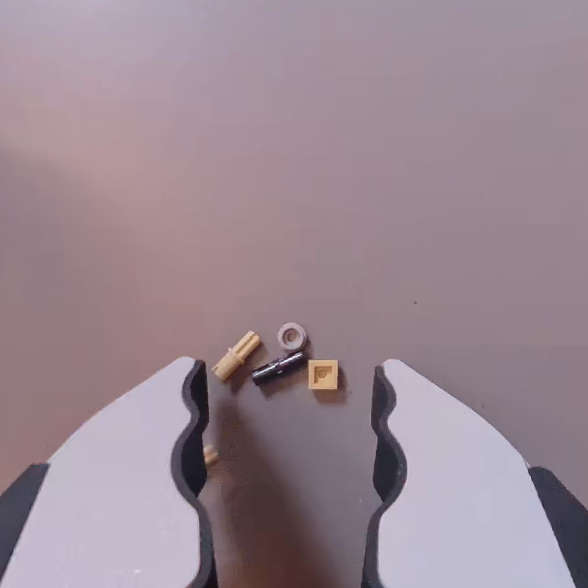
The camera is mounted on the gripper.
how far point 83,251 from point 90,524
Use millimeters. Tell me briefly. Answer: The distance separating point 83,251 and point 90,524 is roughly 97 mm.
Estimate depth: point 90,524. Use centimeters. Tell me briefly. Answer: Along the camera's viewing axis, point 90,524 is 7.5 cm out.
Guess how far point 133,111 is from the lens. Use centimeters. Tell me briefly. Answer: From the lens, point 133,111 is about 15.7 cm away.
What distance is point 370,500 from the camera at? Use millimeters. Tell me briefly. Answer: Point 370,500 sits 152 mm from the camera.
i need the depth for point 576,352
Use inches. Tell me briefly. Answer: In this image, the depth of point 576,352 is roughly 6.0 in.
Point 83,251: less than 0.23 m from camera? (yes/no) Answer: Yes
